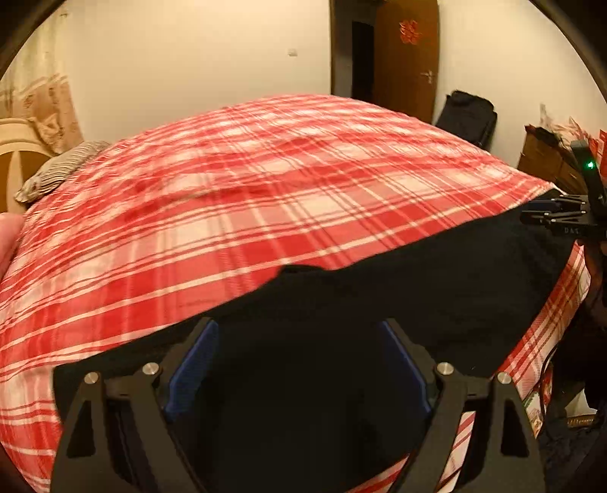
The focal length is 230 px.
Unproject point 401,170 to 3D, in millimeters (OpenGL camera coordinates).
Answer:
(191, 161, -370)

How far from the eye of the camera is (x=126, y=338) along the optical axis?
0.154 metres

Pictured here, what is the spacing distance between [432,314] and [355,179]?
0.809ft

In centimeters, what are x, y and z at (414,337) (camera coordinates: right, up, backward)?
(9.0, -6.0, -15.4)

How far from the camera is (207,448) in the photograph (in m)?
0.097

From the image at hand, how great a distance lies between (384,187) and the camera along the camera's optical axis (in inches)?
12.76

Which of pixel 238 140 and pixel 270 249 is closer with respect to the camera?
pixel 270 249

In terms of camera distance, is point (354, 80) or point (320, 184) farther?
point (354, 80)

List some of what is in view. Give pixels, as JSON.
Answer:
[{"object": "grey striped pillow", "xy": [57, 170]}]

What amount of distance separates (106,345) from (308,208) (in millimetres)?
275

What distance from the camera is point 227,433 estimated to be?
0.106 m

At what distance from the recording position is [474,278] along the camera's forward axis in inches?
7.30

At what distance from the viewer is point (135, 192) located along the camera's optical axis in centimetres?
35.1

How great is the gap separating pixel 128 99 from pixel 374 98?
2921 mm

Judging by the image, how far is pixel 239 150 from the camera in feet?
1.535

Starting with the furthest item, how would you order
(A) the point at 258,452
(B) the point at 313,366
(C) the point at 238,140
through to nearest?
(C) the point at 238,140 → (B) the point at 313,366 → (A) the point at 258,452

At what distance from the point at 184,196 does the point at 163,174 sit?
0.149 m

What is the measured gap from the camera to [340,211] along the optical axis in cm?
28.3
